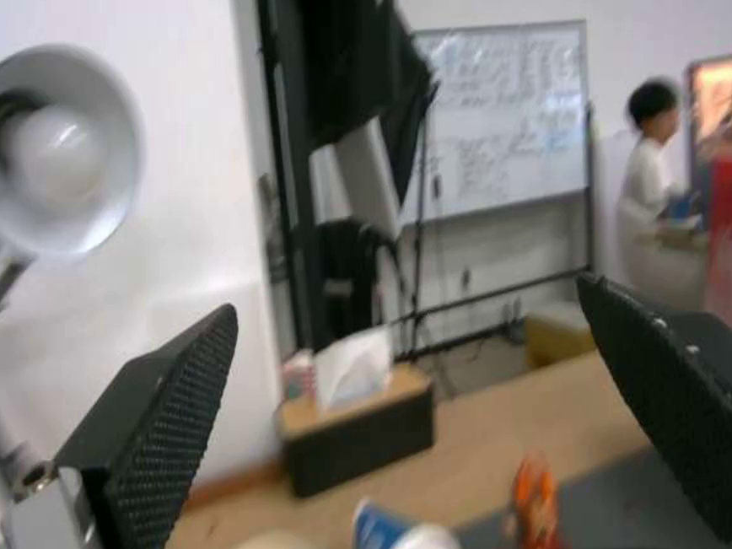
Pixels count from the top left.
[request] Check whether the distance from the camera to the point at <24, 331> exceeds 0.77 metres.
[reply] nope
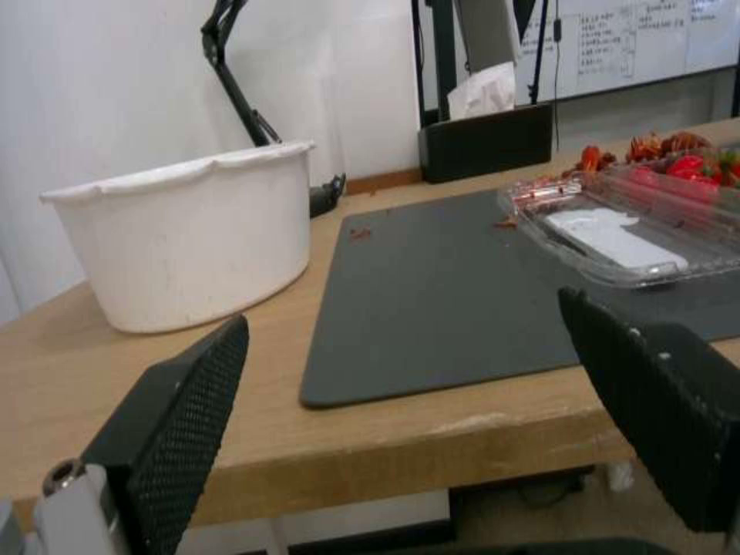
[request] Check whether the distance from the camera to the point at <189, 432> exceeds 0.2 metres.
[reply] nope
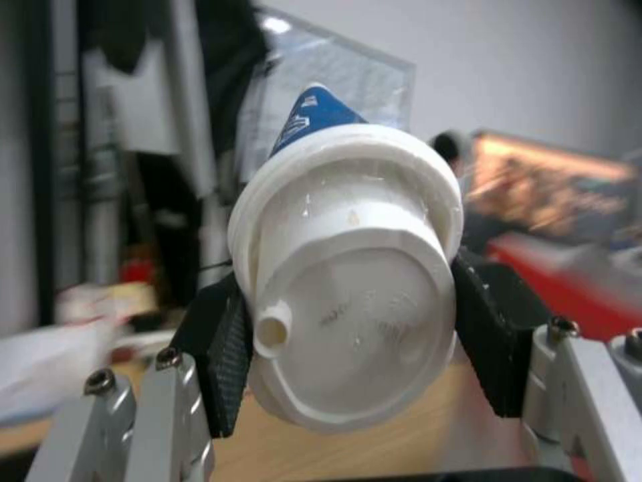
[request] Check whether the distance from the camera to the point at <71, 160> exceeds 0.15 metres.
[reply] yep
